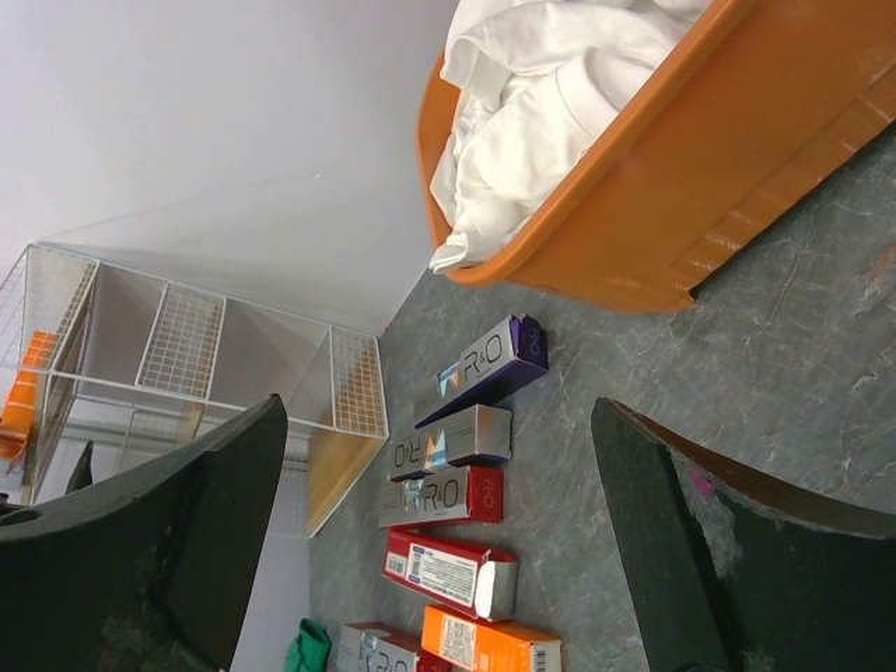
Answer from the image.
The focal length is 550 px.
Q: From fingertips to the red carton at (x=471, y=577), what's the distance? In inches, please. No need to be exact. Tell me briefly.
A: Looks like 14 in.
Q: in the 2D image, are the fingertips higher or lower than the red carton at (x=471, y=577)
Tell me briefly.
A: In the 2D image, the fingertips appear higher than the red carton at (x=471, y=577).
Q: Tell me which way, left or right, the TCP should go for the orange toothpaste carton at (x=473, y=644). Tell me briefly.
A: Right, no doubt.
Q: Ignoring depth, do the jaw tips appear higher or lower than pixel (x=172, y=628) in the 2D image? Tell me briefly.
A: The jaw tips are higher in the 2D image.
